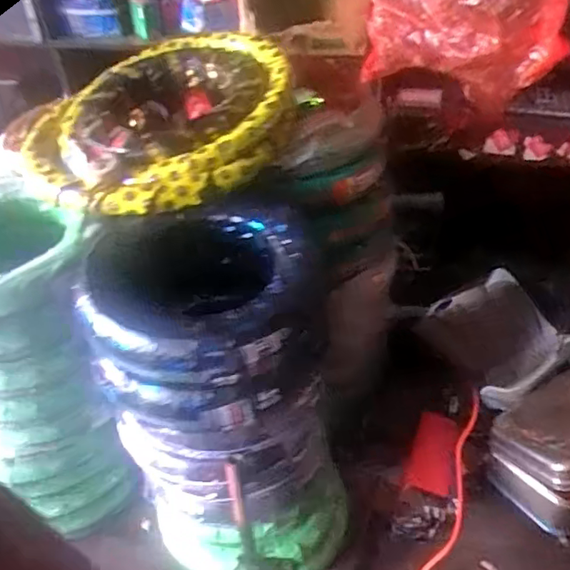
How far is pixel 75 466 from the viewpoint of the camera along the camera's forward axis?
1.234 metres

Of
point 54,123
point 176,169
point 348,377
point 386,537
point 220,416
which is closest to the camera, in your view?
point 220,416

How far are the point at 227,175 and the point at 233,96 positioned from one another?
0.291 m

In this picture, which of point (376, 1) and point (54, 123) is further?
point (376, 1)

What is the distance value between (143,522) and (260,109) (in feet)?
3.476

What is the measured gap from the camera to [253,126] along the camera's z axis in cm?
104.5

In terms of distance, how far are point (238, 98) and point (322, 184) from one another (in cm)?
26.0

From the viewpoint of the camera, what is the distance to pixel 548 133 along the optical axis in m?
1.420

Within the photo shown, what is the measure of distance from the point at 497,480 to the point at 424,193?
897mm

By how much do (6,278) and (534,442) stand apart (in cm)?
119.6

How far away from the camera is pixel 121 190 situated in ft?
3.301

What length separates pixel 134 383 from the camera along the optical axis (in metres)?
0.853

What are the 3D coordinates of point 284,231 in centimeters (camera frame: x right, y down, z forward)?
(-0.1, -9.3, 97.9)

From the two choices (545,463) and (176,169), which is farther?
(545,463)

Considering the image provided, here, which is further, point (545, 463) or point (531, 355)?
point (531, 355)

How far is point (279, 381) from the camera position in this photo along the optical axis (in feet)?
2.801

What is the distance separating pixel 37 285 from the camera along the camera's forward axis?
3.046ft

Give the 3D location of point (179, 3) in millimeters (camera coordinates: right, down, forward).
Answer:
(-354, -945, 1915)

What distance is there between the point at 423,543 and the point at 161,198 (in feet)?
3.361

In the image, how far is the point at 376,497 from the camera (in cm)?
145.9

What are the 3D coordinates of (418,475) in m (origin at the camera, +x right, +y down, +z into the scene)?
(0.340, 0.485, 1.452)

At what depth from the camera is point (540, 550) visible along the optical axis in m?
1.349

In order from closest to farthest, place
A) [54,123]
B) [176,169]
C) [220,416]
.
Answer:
[220,416] → [176,169] → [54,123]
